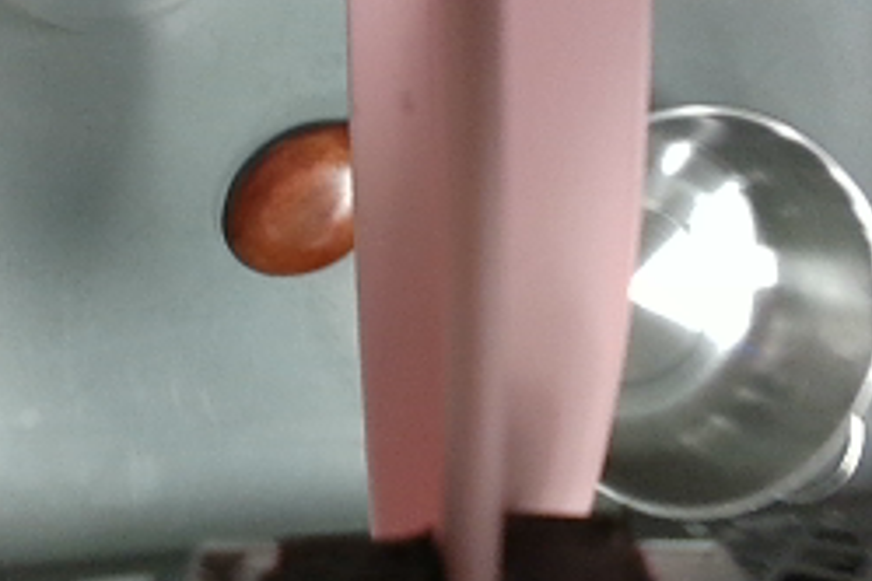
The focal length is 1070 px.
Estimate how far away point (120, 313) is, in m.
0.331
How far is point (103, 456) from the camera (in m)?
0.331
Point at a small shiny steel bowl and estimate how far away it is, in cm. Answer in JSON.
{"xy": [761, 292], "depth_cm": 36.3}
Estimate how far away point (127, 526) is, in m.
0.333
